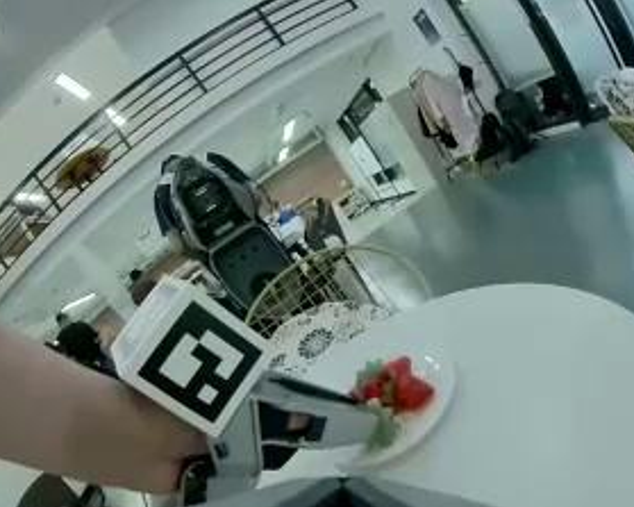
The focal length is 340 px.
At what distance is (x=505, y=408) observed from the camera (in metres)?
0.222

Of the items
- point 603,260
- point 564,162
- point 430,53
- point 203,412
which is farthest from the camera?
point 430,53

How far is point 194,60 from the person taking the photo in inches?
176.19

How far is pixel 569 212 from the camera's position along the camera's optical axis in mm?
2044

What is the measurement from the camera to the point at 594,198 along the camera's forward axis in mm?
1970

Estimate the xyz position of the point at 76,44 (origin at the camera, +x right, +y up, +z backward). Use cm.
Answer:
(-339.7, 306.5, -418.9)

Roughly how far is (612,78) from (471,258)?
2.132 meters

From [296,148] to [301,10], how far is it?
2.048 metres

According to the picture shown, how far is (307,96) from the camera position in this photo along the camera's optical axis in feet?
16.510

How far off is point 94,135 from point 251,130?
2.206 m

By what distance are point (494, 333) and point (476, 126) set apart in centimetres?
434.4

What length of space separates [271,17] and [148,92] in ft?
6.409

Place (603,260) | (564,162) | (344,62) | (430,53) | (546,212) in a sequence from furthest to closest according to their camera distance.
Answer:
(344,62), (430,53), (564,162), (546,212), (603,260)

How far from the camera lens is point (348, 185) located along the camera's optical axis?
5.721 meters

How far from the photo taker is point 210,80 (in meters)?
4.593

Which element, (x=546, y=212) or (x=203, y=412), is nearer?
(x=203, y=412)

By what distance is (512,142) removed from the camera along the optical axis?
11.745ft

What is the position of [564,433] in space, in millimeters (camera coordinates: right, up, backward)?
(162, -112, -171)

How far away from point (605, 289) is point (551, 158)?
231.5 centimetres

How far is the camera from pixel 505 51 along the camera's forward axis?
11.859ft

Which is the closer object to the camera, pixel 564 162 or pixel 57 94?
pixel 564 162

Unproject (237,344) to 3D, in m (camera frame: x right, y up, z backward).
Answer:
(-0.047, -0.052, -0.194)

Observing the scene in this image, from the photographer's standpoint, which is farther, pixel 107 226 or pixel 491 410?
pixel 107 226
